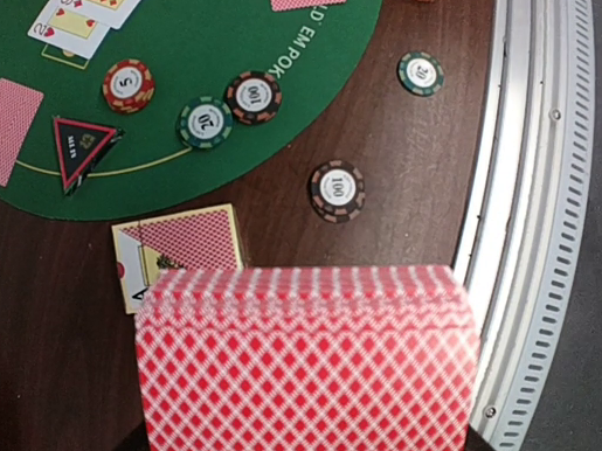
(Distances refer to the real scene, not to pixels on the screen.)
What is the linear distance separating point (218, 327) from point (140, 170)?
0.823 ft

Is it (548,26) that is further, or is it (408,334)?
(548,26)

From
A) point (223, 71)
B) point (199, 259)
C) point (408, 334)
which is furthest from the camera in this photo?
point (223, 71)

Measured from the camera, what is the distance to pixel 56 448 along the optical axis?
26.9 cm

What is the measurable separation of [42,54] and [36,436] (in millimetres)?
348

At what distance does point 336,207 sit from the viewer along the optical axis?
0.940 ft

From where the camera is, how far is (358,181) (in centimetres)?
28.8

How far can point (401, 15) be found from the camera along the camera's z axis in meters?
0.303

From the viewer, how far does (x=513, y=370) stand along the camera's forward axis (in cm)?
29.3

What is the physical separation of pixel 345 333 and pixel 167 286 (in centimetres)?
3.4

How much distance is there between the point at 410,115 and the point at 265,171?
0.124 meters

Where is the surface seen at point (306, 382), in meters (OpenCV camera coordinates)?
(0.001, 0.027, 0.065)

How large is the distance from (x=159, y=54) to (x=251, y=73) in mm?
82

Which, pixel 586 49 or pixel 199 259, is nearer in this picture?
pixel 199 259

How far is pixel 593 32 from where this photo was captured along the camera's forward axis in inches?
12.38

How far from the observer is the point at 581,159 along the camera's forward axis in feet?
1.002

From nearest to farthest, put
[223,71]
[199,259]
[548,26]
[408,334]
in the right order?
[408,334] < [199,259] < [223,71] < [548,26]

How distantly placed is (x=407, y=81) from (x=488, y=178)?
10.5 cm

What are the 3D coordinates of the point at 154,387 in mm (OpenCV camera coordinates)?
(-27, 30, 65)

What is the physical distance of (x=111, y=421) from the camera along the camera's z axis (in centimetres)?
27.4

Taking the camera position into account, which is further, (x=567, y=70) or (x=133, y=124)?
(x=567, y=70)

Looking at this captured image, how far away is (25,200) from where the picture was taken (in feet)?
0.902

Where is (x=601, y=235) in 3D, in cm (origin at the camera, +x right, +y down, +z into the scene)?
(29.0, 1.0, 30.4)
